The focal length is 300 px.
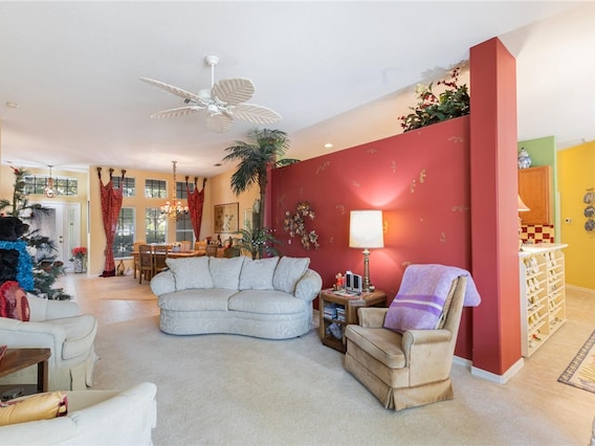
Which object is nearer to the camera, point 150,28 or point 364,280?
point 150,28

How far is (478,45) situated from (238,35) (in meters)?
2.08

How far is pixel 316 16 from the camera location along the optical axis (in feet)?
7.41

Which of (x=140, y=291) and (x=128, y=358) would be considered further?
(x=140, y=291)

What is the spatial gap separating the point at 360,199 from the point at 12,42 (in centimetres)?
373

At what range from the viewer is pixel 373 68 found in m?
3.05

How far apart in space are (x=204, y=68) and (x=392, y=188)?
93.1 inches

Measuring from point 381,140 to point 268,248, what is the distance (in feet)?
7.96

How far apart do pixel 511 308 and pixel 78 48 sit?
4.44m

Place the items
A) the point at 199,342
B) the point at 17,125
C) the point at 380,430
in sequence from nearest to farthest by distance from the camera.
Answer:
the point at 380,430 < the point at 199,342 < the point at 17,125

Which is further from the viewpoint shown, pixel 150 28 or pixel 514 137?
pixel 514 137

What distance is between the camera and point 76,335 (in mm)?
2441

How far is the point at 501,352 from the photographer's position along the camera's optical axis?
255 centimetres

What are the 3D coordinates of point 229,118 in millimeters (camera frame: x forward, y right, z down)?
(3031, -694, -1063)

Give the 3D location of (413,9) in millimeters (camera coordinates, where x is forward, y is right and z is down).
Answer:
(2221, 838, -1554)

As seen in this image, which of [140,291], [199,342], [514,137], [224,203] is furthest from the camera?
[224,203]

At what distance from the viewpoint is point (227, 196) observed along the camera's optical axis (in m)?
8.64

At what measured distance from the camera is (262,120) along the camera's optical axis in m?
3.06

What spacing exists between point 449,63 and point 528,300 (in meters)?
2.50

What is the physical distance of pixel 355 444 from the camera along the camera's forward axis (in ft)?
5.92

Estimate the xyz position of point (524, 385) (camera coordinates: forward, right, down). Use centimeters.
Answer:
(252, 184, 133)

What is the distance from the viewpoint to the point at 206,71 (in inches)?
117

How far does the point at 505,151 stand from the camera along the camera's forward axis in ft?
8.75
